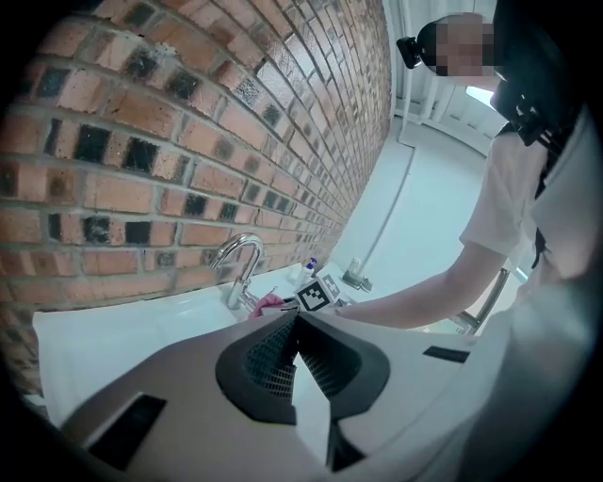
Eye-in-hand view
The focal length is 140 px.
Query: Where in the image do you see the faucet, and how far from the camera (in centimetres)? Don't guess: give "NOT_FOUND" if it isn't shown.
Result: 236,293, 37 centimeters
Query: Which is farther from the spot the photo was taken from, the spot at 247,334 or the spot at 209,126?
Result: The spot at 209,126.
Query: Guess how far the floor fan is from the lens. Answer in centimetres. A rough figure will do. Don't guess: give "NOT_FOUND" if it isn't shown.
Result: NOT_FOUND
